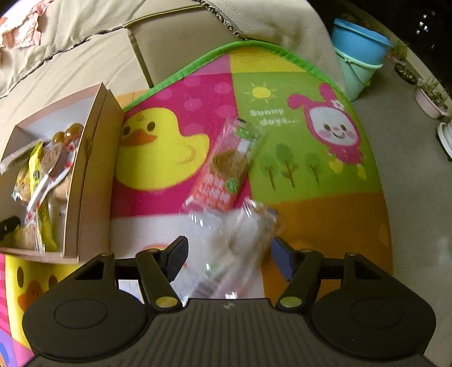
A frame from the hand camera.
Does the snack packet @ 215,190 fit in 0.08m of space side to side? Write 1 for yes and 0 for no.
=> 1
distance the blue tub @ 364,45 and the snack packet @ 215,190
[meters] No need to be exact.
=> 0.93
Depth-wise, which is further back, the snack packet @ 215,190 or the blue tub @ 364,45?
=> blue tub
